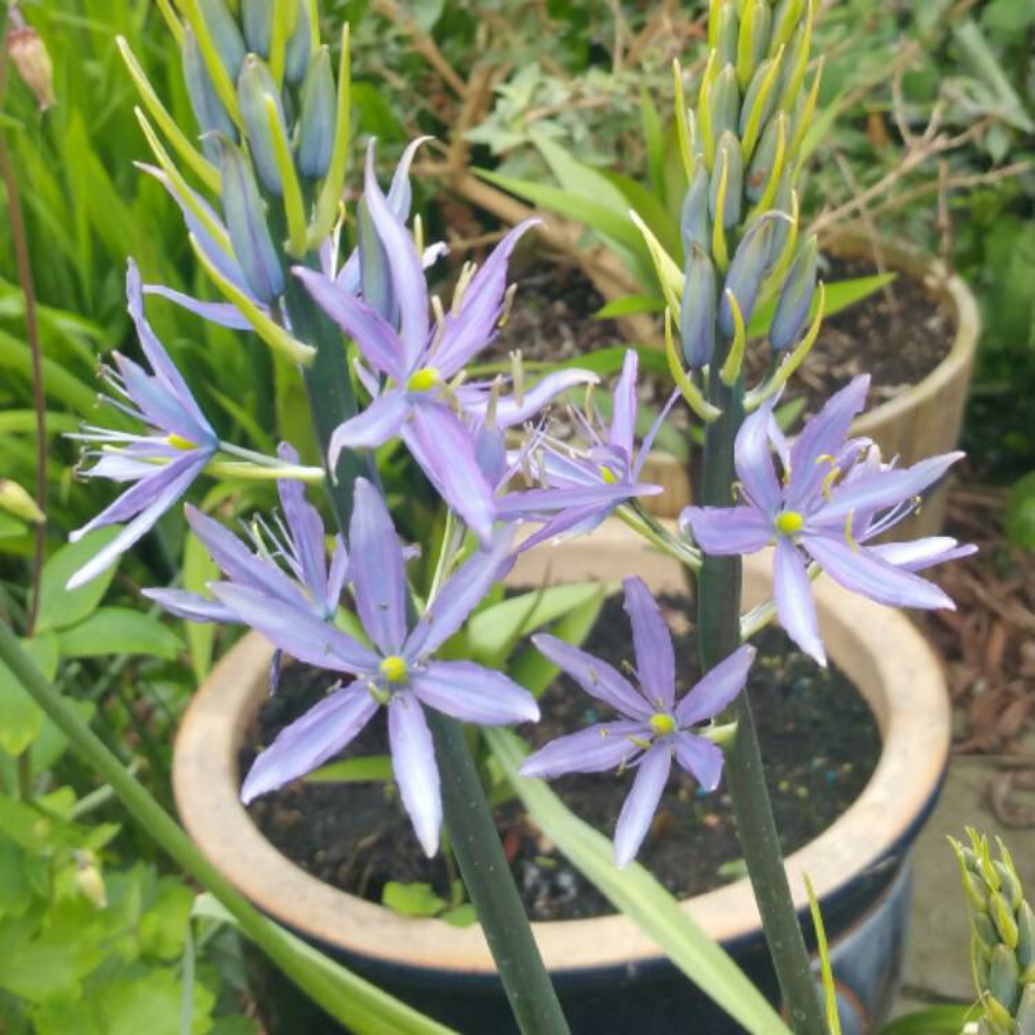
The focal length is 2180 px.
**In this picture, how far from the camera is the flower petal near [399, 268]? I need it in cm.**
43.2 cm

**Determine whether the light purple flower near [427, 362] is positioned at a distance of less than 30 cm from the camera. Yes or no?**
no

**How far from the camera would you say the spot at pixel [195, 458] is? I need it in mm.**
461 mm

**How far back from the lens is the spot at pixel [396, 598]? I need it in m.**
0.452 m

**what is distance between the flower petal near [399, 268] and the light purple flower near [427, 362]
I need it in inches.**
0.8 in

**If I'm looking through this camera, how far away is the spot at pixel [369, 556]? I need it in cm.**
44.4 cm

